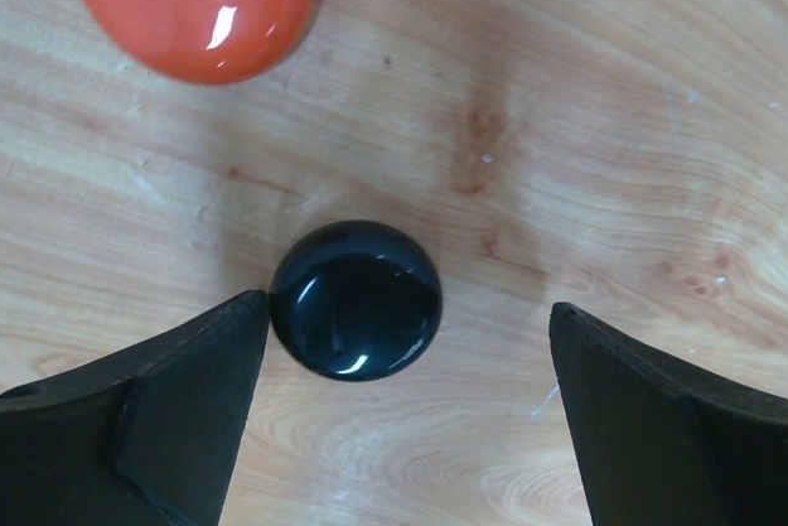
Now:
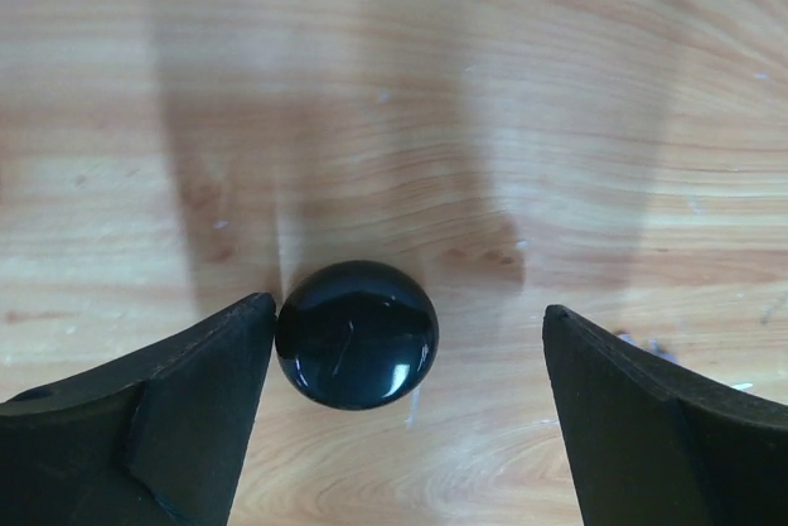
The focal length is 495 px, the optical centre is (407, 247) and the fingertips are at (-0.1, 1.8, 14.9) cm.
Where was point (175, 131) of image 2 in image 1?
[502, 52]
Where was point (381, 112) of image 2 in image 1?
[682, 113]
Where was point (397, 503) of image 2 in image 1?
[476, 492]
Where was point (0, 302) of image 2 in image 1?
[234, 153]
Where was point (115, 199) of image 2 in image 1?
[409, 94]
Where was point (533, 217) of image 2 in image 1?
[744, 259]
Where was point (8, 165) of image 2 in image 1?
[327, 15]
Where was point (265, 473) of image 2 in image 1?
[372, 423]
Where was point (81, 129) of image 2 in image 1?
[418, 12]
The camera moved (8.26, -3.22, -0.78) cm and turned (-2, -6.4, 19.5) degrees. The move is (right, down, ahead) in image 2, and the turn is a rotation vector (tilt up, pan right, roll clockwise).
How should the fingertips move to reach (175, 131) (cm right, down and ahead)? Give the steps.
Match in image 1: (502, 52)
Lens distortion: small
Without the rotation = (502, 52) rotated by (2, 6.4, -19.5) degrees = (485, -3)
Parallax in x = 485 - 175 = 310 px
Pixels from centre = 485 - 407 = 78 px
Depth = (focal length * move right - pixels from centre * move ahead) / parallax = (495 * 8.26 - 78 * (-0.78)) / 310 = (4088.7 - (-60.84)) / 310 = 4149.54 / 310 = 13.4 cm
Right of the camera = (x - centre x) * depth / focal length = (175 - 407) * 13.4 / 495 = -6.3 cm
Down from the camera = (y - centre y) * depth / focal length = (131 - 247) * 13.4 / 495 = -3.1 cm
From the fingertips = (right, down, depth) - fingertips = (-6.3, -3.1, 13.4) - (-0.1, 1.8, 14.9) = (-6.2, -4.9, -1.5) cm
Between the fingers? no
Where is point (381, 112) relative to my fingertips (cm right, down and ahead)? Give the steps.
Match in image 1: (682, 113)
Lens distortion: small
Without the rotation = (682, 113) rotated by (2, 6.4, -19.5) degrees = (692, -16)
Parallax in x = 692 - 381 = 311 px
Pixels from centre = 692 - 407 = 285 px
Depth = (focal length * move right - pixels from centre * move ahead) / parallax = (495 * 8.26 - 285 * (-0.78)) / 311 = (4088.7 - (-222.3)) / 311 = 4311 / 311 = 13.9 cm
Right of the camera = (x - centre x) * depth / focal length = (381 - 407) * 13.9 / 495 = -0.7 cm
Down from the camera = (y - centre y) * depth / focal length = (112 - 247) * 13.9 / 495 = -3.8 cm
From the fingertips = (right, down, depth) - fingertips = (-0.7, -3.8, 13.9) - (-0.1, 1.8, 14.9) = (-0.6, -5.6, -1.0) cm
Between the fingers? no
